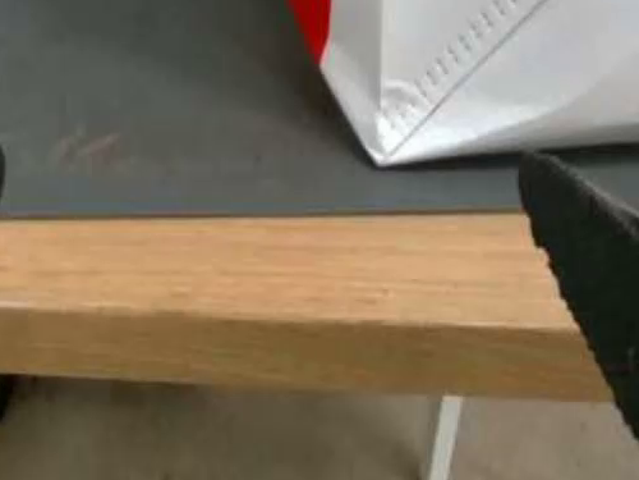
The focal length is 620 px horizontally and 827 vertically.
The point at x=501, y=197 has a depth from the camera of 27.1 centimeters.
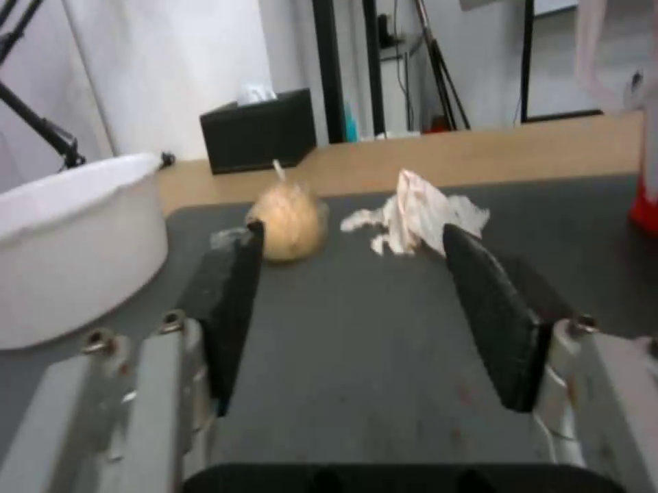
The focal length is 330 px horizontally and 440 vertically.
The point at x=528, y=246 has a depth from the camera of 30.2 centimeters.
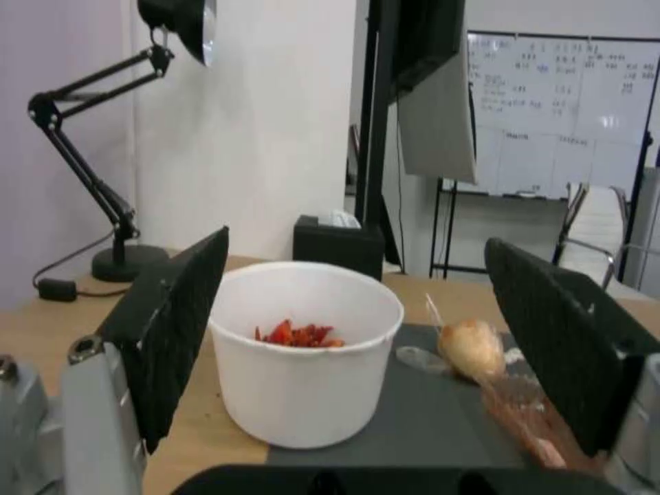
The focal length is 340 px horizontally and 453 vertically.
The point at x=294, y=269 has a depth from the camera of 49.7 centimeters.
